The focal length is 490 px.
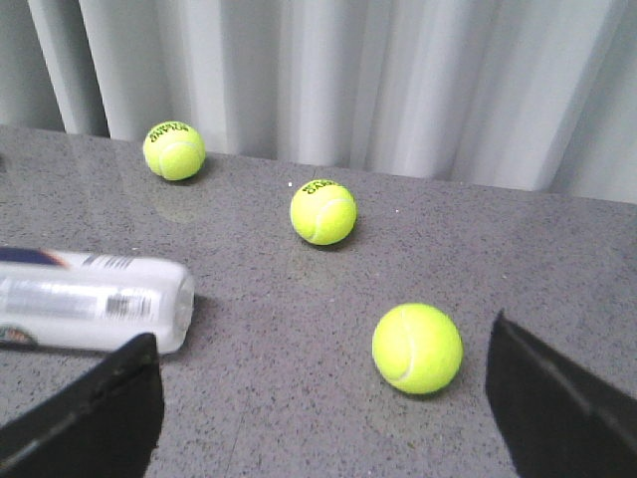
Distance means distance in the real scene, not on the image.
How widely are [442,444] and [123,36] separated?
546 millimetres

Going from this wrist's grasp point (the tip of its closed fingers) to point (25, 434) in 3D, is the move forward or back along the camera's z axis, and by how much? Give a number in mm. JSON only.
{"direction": "back", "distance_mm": 42}

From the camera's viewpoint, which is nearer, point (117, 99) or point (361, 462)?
point (361, 462)

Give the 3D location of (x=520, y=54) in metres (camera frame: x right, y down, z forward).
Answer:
(0.231, -0.196, 0.559)

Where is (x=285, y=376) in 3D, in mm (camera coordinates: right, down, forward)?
(-24, 119, 392)

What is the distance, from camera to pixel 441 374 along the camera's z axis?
355mm

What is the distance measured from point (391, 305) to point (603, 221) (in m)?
0.310

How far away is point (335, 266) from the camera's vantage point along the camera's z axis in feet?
1.626

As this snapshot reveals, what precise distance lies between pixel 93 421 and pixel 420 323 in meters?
0.303

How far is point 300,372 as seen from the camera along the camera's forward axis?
39.6cm

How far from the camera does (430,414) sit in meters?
0.373

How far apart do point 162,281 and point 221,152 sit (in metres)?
0.311

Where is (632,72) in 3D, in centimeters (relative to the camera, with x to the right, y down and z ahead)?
(35.7, -17.5, 55.6)

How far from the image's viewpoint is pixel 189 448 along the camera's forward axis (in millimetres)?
342

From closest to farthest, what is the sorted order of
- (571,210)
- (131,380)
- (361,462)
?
(131,380) → (361,462) → (571,210)

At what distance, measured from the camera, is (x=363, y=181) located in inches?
24.67

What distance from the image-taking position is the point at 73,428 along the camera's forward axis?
77mm

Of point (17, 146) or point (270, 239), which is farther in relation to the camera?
point (17, 146)

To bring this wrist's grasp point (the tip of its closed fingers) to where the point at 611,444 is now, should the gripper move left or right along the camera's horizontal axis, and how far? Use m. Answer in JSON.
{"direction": "right", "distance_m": 0.039}

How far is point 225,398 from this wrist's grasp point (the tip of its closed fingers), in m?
0.284

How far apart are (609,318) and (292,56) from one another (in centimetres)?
43.7

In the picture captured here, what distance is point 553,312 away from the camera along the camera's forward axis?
0.465 meters

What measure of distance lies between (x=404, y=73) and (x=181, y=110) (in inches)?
11.61

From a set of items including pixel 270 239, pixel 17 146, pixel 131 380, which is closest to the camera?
pixel 131 380

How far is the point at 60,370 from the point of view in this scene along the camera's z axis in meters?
0.387

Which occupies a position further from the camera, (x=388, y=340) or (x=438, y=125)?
(x=438, y=125)

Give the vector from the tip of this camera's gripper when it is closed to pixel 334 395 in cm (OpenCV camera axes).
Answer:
(1.2, 9.8, 26.5)
